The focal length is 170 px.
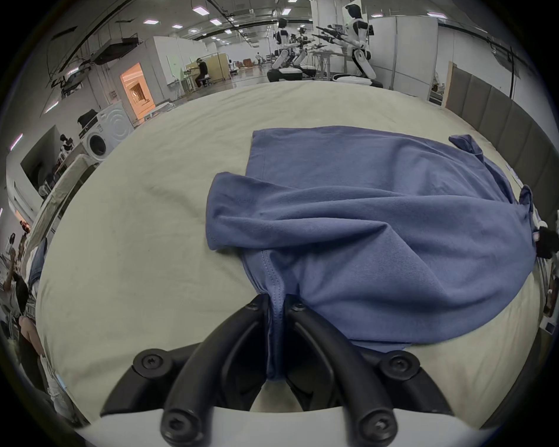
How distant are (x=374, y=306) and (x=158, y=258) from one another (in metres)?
0.166

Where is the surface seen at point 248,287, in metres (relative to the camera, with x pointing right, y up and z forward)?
(-0.019, -0.039, 0.096)

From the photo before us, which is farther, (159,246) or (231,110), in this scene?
(231,110)

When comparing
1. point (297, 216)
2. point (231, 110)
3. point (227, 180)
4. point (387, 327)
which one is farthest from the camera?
point (231, 110)

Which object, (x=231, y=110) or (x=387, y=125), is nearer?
(x=387, y=125)

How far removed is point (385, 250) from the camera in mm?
93

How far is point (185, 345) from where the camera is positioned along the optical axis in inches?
3.08

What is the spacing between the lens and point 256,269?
10.1cm

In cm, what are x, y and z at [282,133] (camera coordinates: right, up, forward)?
(0.4, 11.1, 18.8)

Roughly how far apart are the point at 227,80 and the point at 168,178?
291.93 inches

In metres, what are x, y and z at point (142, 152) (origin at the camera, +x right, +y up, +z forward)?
(-0.328, 0.172, 0.290)

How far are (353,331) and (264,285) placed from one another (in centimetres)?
6.0

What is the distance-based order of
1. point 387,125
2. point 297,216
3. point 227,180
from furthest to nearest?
point 387,125
point 227,180
point 297,216

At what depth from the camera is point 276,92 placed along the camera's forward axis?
0.425 metres

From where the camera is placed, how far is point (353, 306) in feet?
0.277

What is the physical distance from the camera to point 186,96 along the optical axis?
4.449m

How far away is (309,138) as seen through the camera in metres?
0.178

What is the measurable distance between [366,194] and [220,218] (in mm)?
115

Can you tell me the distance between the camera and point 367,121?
0.240 meters

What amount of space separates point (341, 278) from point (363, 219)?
0.152 feet

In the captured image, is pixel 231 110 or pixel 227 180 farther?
pixel 231 110

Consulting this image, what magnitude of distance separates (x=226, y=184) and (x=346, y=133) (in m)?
0.158

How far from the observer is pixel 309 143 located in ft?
0.567
